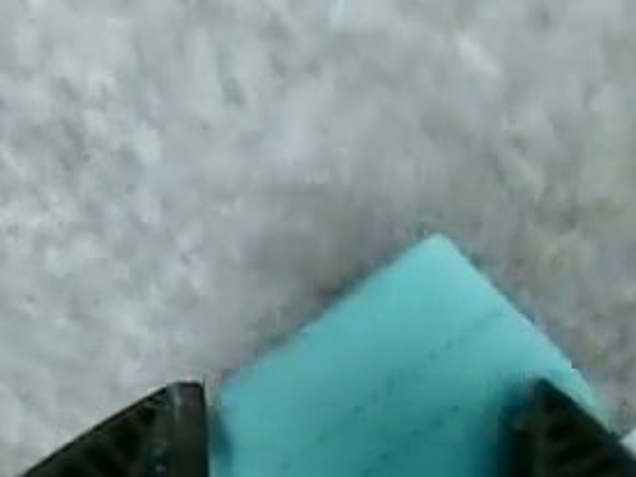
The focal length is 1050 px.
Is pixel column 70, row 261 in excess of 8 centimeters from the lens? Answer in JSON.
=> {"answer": true}
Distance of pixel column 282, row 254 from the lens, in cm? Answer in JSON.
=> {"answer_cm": 13.5}
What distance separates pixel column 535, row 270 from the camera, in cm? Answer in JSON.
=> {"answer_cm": 14.1}
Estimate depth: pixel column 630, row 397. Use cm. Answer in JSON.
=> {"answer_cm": 15.0}
